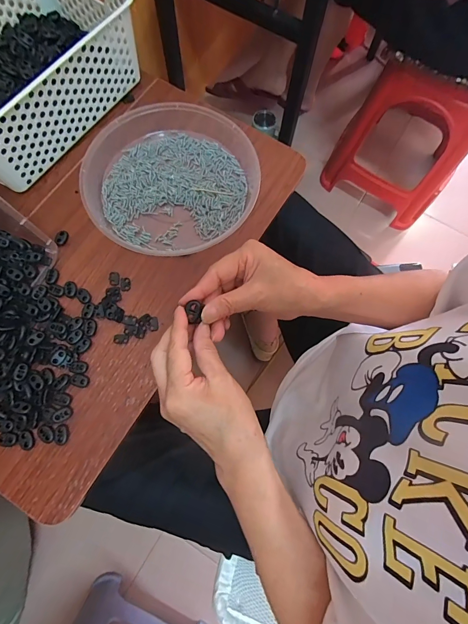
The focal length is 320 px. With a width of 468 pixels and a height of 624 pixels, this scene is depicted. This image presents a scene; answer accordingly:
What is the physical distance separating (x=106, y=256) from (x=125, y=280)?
0.143ft

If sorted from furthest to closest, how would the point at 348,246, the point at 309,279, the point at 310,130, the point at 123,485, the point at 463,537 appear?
1. the point at 310,130
2. the point at 348,246
3. the point at 123,485
4. the point at 309,279
5. the point at 463,537

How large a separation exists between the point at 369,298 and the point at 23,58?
57.9 cm

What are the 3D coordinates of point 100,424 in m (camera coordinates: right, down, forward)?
(-0.158, 0.133, 0.384)

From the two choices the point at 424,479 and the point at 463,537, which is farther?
the point at 424,479

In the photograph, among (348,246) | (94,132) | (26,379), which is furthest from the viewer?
(348,246)

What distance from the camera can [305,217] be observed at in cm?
54.7

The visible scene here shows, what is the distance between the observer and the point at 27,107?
387mm

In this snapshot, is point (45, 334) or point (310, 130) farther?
point (310, 130)

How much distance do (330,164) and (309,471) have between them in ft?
3.214

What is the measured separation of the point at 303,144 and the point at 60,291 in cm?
107.1

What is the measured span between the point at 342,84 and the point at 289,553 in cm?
140.3

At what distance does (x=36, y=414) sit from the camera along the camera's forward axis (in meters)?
0.374

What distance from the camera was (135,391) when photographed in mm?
397

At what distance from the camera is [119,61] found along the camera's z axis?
1.508 feet

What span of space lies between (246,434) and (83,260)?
12.65 inches

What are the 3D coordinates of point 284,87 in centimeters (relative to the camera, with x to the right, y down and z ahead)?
(16.2, -72.2, 104.4)

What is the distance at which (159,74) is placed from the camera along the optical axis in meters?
0.880

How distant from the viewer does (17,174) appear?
0.431m

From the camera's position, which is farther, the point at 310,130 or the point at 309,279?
the point at 310,130

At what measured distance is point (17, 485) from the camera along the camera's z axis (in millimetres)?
362

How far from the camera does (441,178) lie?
0.895 meters

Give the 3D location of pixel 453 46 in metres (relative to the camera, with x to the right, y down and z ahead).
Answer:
(0.422, -0.511, 0.623)
